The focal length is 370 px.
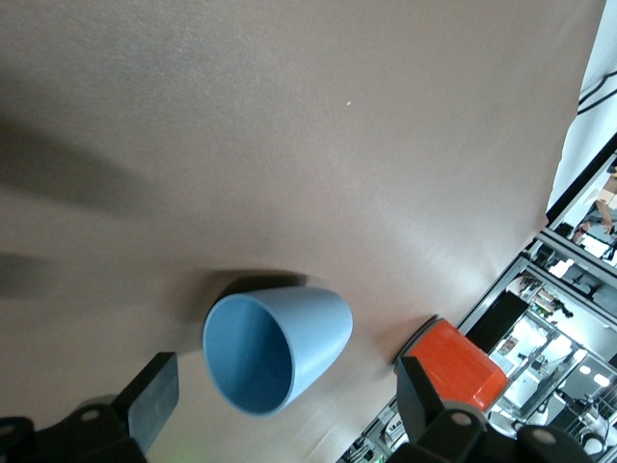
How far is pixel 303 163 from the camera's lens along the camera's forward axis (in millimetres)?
228

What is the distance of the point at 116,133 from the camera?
0.142 m

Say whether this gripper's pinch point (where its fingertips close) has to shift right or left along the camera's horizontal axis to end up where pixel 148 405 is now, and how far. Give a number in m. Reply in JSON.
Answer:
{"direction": "left", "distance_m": 0.044}

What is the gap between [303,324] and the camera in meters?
0.233

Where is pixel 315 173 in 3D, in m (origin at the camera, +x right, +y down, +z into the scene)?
(0.003, -0.041, 0.243)

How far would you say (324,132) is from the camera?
22.5cm

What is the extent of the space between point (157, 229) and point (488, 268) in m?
1.038

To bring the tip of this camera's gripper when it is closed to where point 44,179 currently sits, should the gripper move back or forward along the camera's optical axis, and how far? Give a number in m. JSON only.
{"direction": "back", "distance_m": 0.030}

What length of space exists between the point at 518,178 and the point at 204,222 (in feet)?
2.012

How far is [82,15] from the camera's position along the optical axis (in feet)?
0.375

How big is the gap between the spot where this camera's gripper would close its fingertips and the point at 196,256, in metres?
0.090

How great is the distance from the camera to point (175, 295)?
0.221 m

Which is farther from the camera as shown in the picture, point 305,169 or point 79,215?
point 305,169

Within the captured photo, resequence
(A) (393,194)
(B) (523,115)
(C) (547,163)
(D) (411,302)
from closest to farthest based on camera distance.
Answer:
(A) (393,194) < (B) (523,115) < (D) (411,302) < (C) (547,163)

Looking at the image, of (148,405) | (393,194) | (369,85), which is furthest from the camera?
(393,194)

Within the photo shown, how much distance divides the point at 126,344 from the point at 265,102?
0.522 ft

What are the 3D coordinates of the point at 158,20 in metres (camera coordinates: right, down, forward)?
(-0.053, -0.075, 0.129)

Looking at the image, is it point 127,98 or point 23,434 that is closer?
point 23,434

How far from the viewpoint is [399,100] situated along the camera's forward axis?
258 millimetres

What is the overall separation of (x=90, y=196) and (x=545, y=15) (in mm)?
398

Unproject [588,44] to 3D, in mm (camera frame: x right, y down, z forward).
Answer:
(346, -238, 464)

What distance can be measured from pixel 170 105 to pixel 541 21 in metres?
0.354

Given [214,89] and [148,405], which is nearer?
[148,405]

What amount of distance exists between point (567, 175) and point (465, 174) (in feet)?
2.722

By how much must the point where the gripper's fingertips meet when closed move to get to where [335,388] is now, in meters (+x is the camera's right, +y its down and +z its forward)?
(0.053, 0.202, 0.482)

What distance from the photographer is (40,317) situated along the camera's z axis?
0.549ft

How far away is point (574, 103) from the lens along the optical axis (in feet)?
1.945
